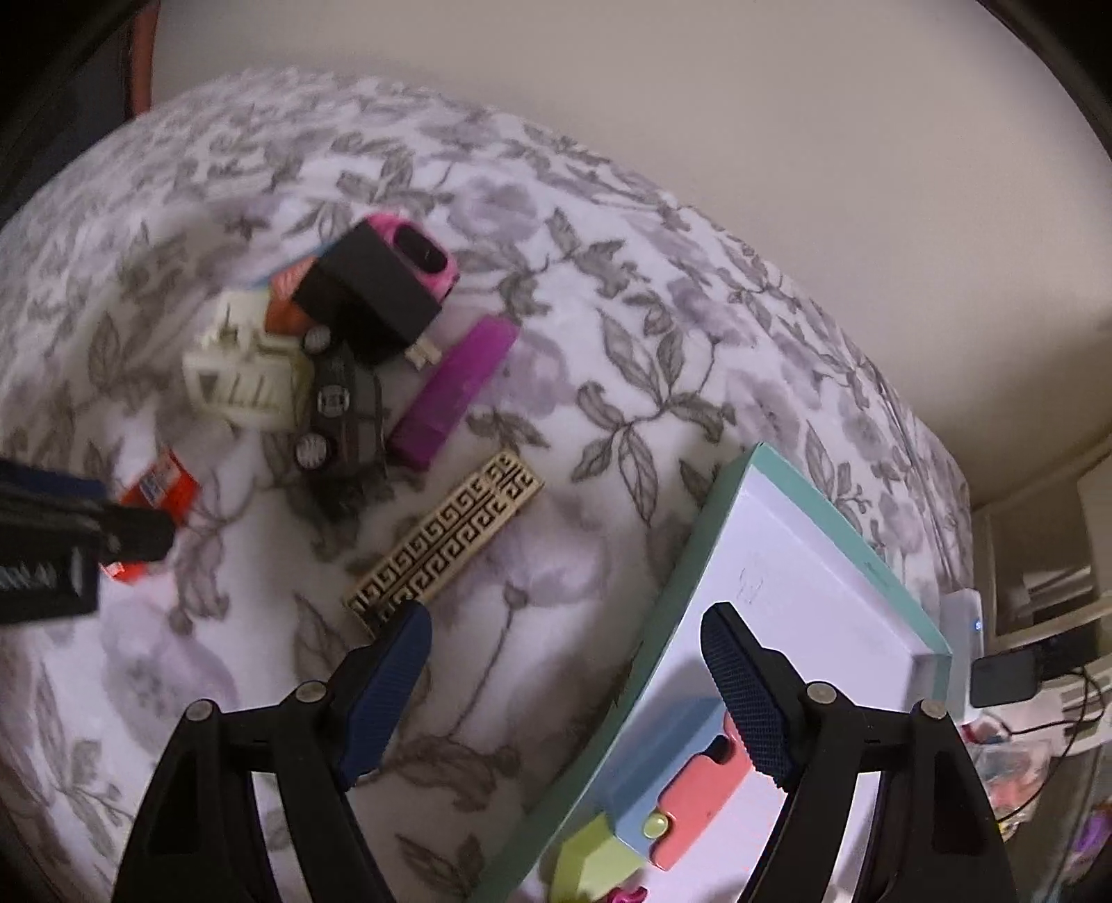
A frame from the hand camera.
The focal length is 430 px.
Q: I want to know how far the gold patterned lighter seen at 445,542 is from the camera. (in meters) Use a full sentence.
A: The z-distance from the camera to the gold patterned lighter seen at 445,542 is 0.133 meters.
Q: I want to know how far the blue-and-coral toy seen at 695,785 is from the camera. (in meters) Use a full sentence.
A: The z-distance from the camera to the blue-and-coral toy seen at 695,785 is 0.118 meters.
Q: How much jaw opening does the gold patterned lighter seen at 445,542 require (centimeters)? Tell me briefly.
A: The gold patterned lighter seen at 445,542 measures 2.0 centimeters across.
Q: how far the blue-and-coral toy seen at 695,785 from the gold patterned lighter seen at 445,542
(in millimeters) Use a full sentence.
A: The gold patterned lighter seen at 445,542 lies at a distance from the blue-and-coral toy seen at 695,785 of about 121 millimeters.
